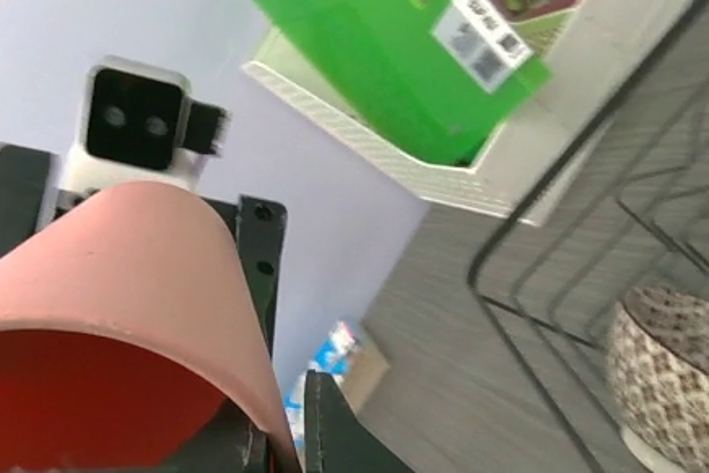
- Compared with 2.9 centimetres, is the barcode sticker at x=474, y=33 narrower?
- no
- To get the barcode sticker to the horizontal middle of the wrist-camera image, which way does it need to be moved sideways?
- left
